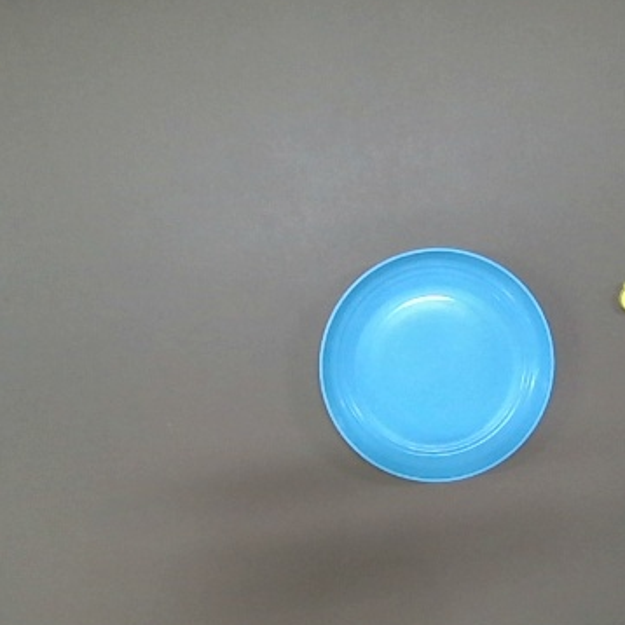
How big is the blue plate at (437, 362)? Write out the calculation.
Physical size ≈ 19.6 cm
Edges: (353, 448), (519, 282)
Apparent size = sqrt((519 - 353)^2 + (448 - 282)^2) = 235 px
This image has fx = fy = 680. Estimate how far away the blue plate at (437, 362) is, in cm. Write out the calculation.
Distance = focal length * physical size / apparent size = 680 * 19.6 / 235 = 56.7 cm
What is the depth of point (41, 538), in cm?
61.7
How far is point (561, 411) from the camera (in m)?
0.600
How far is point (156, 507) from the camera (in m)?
0.612
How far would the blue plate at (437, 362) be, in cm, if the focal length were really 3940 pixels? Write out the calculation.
Distance = focal length * physical size / apparent size = 3940 * 19.6 / 235 = 328.6 cm
